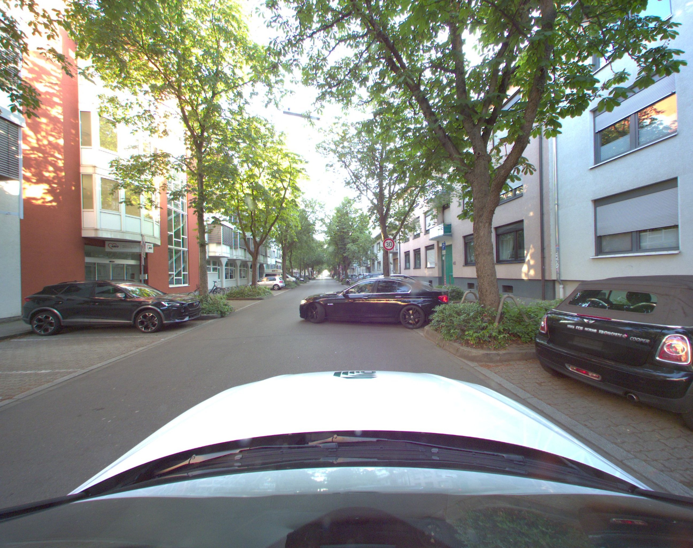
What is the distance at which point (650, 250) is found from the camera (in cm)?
734

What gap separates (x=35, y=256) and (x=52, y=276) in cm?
94

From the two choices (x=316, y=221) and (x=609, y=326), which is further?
(x=316, y=221)

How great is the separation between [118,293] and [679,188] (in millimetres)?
15371

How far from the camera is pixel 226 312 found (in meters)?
10.5

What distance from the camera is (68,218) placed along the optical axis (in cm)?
1120

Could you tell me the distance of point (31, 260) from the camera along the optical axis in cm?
973

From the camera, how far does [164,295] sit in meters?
8.44

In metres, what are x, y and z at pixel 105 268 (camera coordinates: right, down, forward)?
(-15.07, -0.25, 15.89)

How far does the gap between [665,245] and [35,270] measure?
20803mm

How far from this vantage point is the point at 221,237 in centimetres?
2381

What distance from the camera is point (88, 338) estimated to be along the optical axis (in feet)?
22.7

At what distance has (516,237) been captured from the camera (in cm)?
1255

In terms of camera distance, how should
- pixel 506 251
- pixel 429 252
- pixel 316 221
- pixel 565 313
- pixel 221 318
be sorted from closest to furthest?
pixel 565 313, pixel 221 318, pixel 506 251, pixel 429 252, pixel 316 221

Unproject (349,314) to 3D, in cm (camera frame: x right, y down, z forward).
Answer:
(-7, 126, 782)

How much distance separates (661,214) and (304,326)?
1030 centimetres

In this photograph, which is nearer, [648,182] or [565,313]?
[565,313]

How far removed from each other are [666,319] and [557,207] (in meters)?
9.32

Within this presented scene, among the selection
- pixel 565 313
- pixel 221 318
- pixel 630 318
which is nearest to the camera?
pixel 630 318

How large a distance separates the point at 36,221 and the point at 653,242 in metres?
20.8

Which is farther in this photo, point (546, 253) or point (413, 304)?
point (546, 253)

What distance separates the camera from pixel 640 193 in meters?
7.49

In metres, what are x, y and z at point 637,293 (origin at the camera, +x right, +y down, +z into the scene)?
(3.12, 0.23, 2.83)
